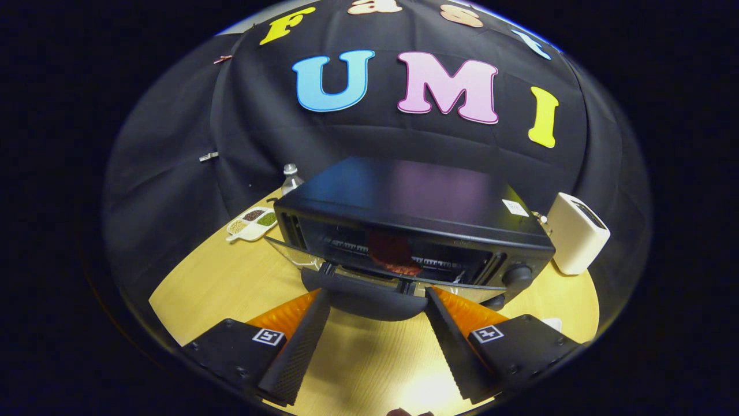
1. Depth check: which is nearer the camera, the round control knob at pixel <518, 274> or the spot at pixel <458, 340>?
Pretty sure it's the spot at pixel <458, 340>.
2. how far apart the round control knob at pixel <518, 274> and the small white divided tray at pixel <252, 224>
In centimeters, please.
Just about 56.8 cm.
3. How far away from the viewer does the small white divided tray at pixel <252, 224> sit in centimeters?
Approximately 43.7 cm.
4. Tell me whether the toaster oven at pixel <413, 225> is closer to the camera than the spot at pixel <440, 129>. Yes or no?
Yes
5. Is the distance from the camera to the spot at pixel <344, 146> greater than the distance to the spot at pixel <310, 332>? Yes or no?
Yes
6. Range to the spot at pixel <343, 221> in centimeters?
Approximately 18.4 cm.
